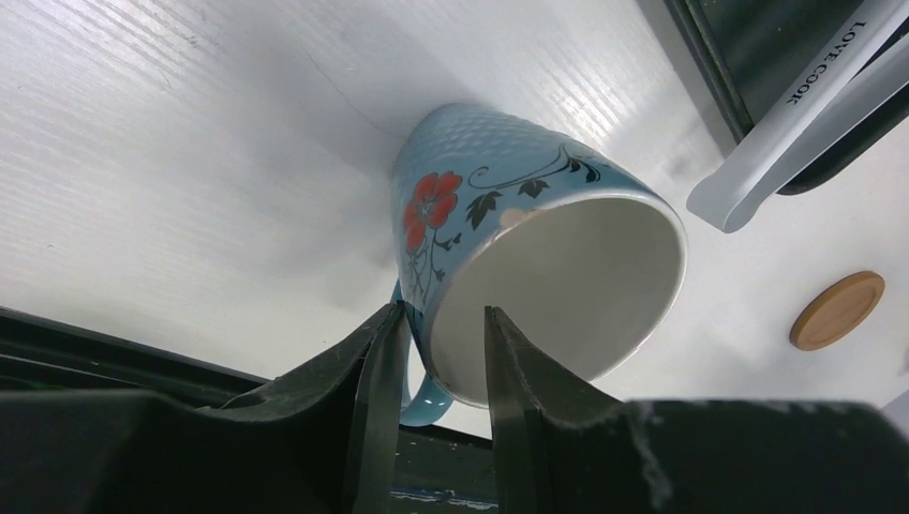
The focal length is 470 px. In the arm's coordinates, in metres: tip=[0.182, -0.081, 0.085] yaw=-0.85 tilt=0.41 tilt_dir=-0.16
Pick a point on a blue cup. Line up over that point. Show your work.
Blue cup: pixel (538, 236)
Going straight down, the gripper lands at: (446, 313)
Offset right in the image ≈ 0.048 m
Offset up in the image ≈ 0.000 m
Image right, in the arm's axes = (cos(yaw), sin(yaw)) = (cos(-0.85), sin(-0.85)) = (0.660, -0.751)
Image up, in the arm's axes = (-sin(yaw), cos(yaw)) = (0.751, 0.660)
Move = offset right * image right + offset up * image up = 0.048 * (0.660, -0.751) + 0.000 * (0.751, 0.660) = (0.032, -0.036) m
New position = tip + move = (0.182, -0.081) + (0.032, -0.036) = (0.214, -0.117) m
Distance to move = sqrt(0.032^2 + (-0.036)^2) = 0.048 m
Lined up before the move (within 0.02 m)? 0.048 >= 0.02, so no
